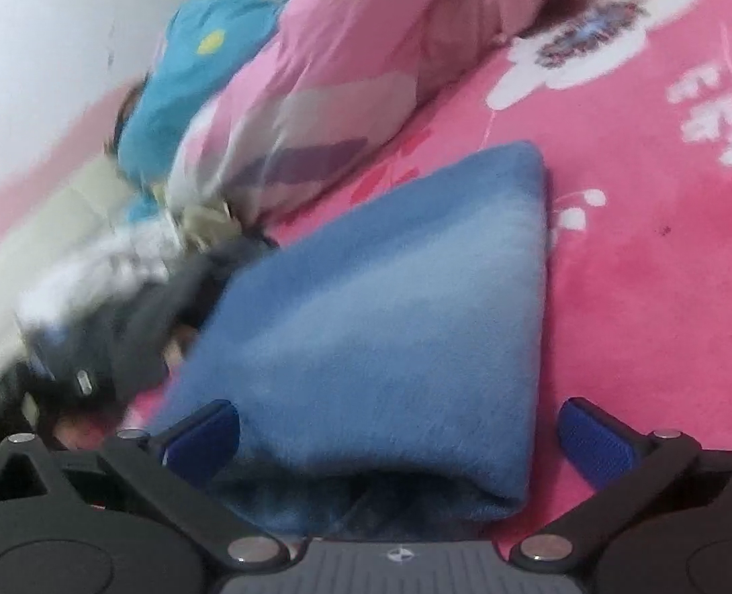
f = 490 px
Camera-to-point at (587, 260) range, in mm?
185
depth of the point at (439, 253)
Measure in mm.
214
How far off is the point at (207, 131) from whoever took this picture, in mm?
661
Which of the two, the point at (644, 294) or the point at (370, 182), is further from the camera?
point at (370, 182)
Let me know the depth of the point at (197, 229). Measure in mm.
788
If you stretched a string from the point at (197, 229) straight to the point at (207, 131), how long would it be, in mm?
182
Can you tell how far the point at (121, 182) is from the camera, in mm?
1316
